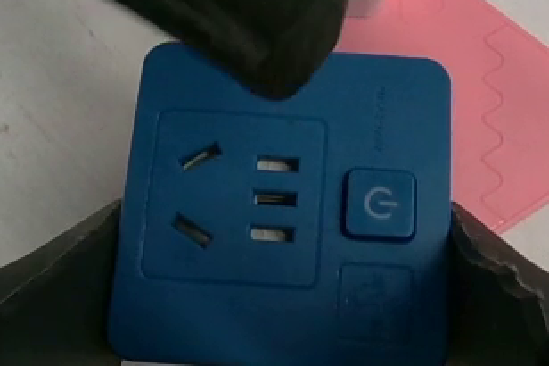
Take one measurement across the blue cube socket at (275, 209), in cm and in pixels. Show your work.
Actual size ≈ 5.7 cm
Edge pixels: (124, 200), (449, 221)
Size in pixels = sqrt((449 - 124)^2 + (221 - 200)^2) = 326 px
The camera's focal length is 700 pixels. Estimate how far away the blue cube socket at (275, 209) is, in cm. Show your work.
Distance from the camera = focal length * actual size / size in pixels = 700 * 5.7 / 326 = 12.2 cm
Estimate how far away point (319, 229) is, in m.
0.12
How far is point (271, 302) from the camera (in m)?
0.12
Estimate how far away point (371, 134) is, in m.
0.12
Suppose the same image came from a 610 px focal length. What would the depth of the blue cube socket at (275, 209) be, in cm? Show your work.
Distance from the camera = focal length * actual size / size in pixels = 610 * 5.7 / 326 = 10.7 cm
